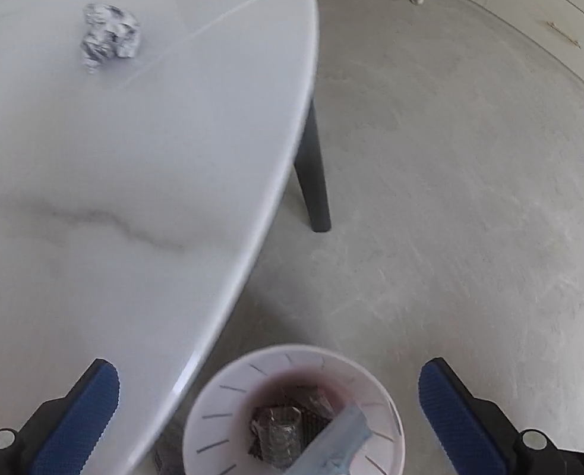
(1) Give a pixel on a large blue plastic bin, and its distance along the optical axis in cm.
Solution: No large blue plastic bin in view, so I can't say.
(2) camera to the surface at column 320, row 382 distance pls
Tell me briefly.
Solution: The surface at column 320, row 382 sits about 53.3 cm away.
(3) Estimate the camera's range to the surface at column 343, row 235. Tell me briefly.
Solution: 100.9 cm or so.
